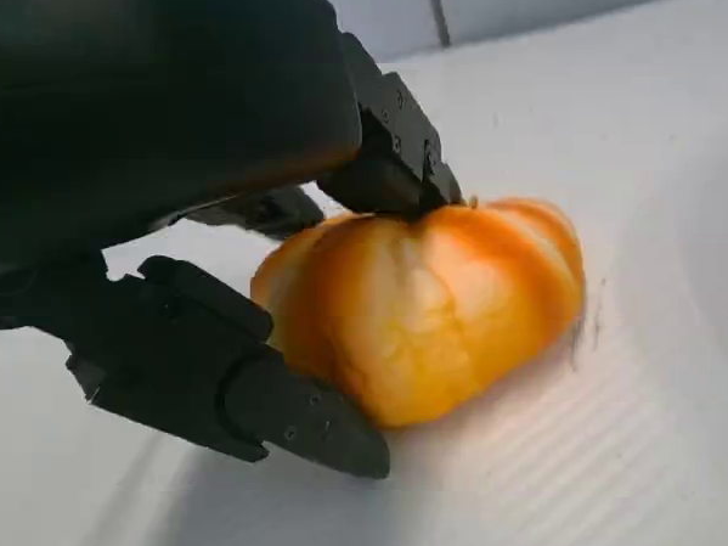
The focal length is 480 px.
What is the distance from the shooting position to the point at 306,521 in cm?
13.8

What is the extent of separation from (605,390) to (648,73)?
219 mm

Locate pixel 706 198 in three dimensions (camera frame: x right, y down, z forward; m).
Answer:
(0.131, -0.029, 0.180)

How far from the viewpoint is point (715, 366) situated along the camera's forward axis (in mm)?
132

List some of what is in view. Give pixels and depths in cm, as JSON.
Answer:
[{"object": "bread", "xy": [434, 307], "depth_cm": 12.3}]

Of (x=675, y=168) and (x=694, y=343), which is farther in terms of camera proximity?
(x=675, y=168)

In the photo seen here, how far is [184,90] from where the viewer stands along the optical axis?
62 millimetres

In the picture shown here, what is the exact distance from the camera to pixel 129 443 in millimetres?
187

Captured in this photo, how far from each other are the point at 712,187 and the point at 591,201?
0.044m

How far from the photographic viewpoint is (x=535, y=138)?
0.840ft

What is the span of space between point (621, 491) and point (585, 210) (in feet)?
0.386

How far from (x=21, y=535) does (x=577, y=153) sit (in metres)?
0.281

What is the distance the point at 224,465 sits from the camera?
0.541ft

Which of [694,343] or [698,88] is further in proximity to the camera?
[698,88]

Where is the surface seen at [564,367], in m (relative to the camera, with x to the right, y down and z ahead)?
(0.063, 0.030, 0.148)

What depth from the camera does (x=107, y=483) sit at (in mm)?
175

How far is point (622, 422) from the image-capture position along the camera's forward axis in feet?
0.425
